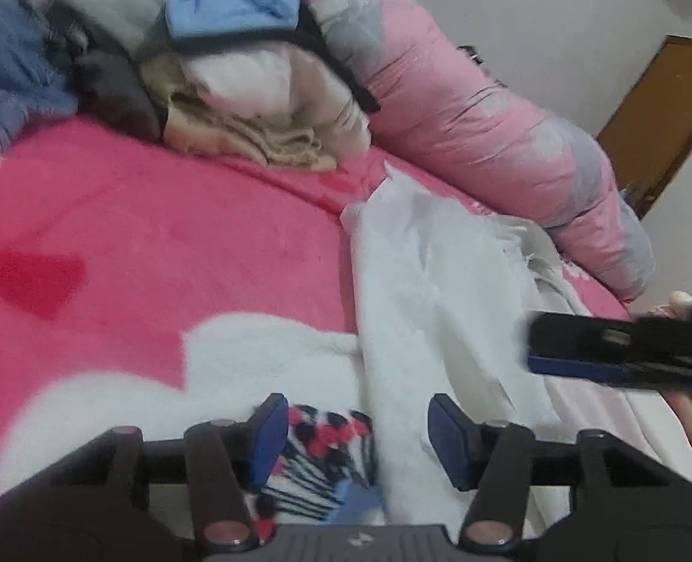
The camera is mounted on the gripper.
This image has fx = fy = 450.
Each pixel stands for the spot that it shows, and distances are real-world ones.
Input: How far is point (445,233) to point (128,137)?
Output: Approx. 30.9 centimeters.
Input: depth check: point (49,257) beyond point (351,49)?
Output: No.
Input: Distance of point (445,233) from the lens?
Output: Approx. 44.0 centimeters.
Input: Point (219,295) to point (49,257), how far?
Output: Approx. 8.9 centimeters.
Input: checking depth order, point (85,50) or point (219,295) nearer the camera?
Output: Point (219,295).
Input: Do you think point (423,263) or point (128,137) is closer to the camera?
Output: Point (128,137).
